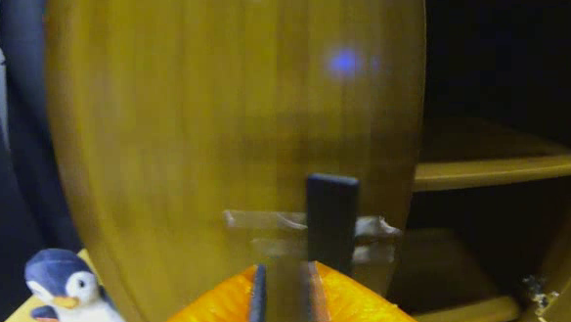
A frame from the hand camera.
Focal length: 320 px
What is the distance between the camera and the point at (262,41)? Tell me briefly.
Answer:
15.2 cm, roughly.
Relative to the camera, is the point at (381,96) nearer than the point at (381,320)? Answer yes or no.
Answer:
no
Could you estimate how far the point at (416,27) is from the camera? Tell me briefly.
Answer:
14.1 cm, roughly.
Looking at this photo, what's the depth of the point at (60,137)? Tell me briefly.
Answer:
Estimated at 18.6 cm.
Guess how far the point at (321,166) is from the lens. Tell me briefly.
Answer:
Roughly 17.8 cm.
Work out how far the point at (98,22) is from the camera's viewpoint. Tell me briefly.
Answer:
The point at (98,22) sits about 15.2 cm away.
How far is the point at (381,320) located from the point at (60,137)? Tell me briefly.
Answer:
The distance is about 23.3 cm.
